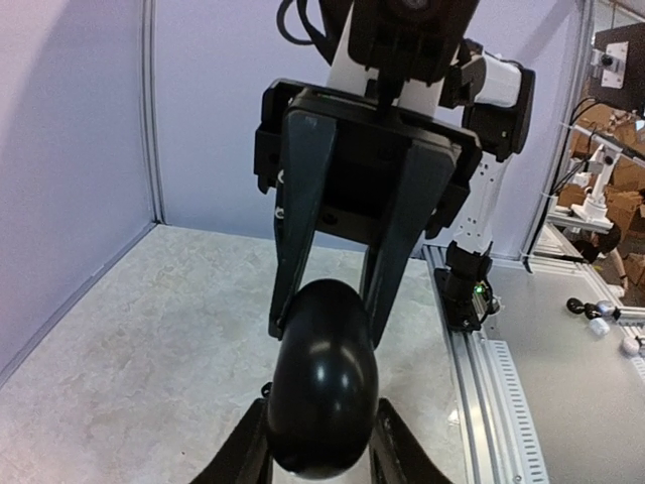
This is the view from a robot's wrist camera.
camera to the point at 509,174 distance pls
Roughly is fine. around 74 cm
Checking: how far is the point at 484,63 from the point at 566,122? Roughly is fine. around 63 cm
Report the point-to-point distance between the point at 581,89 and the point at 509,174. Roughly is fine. around 29 cm
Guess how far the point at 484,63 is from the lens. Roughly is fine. around 22 cm
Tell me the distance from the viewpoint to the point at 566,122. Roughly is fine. around 64 cm
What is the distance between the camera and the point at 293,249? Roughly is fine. around 11 cm
